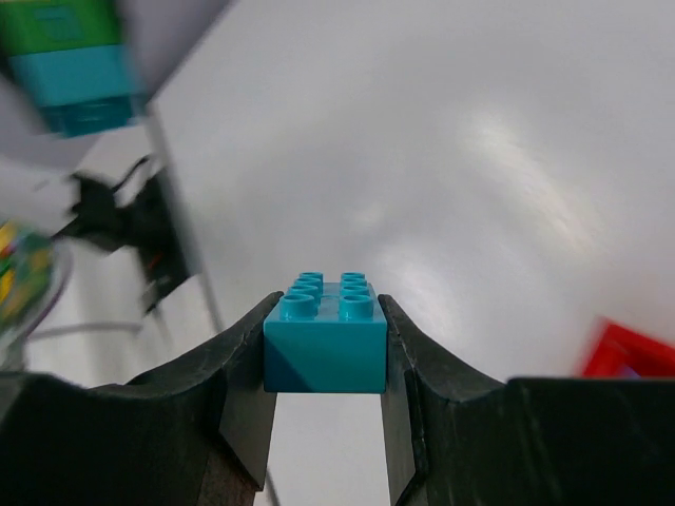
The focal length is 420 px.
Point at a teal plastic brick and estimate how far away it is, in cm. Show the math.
Position in the image: (324, 331)
Edge pixels: (264, 332), (386, 332)
Apparent size = 386 − 264 = 122 px
Actual size ≈ 3.2 cm
Distance from the camera = focal length × actual size ÷ apparent size = 420 × 3.2 ÷ 122 = 11.0 cm
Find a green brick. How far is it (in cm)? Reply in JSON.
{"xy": [34, 25], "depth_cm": 16.4}
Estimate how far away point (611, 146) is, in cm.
31.6
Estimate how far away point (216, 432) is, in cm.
7.1
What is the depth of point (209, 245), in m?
0.550
